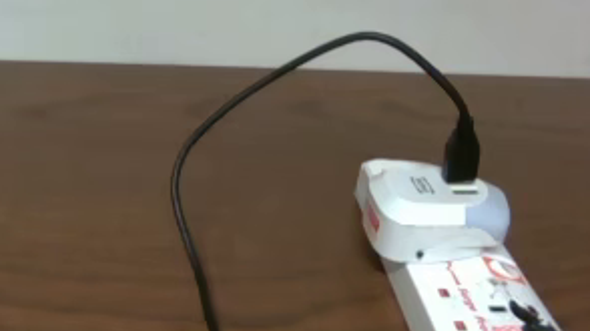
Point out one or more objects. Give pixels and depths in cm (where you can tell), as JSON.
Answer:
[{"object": "thin black charger cable", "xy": [179, 209]}, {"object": "white adapter", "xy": [428, 209], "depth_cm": 35.1}]

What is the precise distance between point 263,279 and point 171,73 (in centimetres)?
27.5

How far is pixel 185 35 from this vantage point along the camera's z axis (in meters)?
0.578

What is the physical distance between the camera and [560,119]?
1.884 feet

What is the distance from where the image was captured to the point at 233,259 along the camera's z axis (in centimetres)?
37.2

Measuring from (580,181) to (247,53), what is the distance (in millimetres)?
283

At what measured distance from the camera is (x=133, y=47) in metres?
0.577

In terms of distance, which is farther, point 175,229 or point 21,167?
point 21,167

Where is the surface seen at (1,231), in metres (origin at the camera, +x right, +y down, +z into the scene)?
(-0.175, 0.040, 0.365)

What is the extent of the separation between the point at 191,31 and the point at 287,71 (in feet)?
0.307

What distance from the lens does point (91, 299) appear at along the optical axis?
0.330 metres

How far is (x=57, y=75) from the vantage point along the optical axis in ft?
1.803

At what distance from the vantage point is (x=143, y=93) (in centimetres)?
53.9

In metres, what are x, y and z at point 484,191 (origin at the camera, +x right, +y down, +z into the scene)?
(0.097, 0.014, 0.369)

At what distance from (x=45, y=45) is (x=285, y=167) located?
0.264m

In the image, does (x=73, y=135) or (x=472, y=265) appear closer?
(x=472, y=265)

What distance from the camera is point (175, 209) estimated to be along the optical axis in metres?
0.405

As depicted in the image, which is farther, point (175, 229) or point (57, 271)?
point (175, 229)
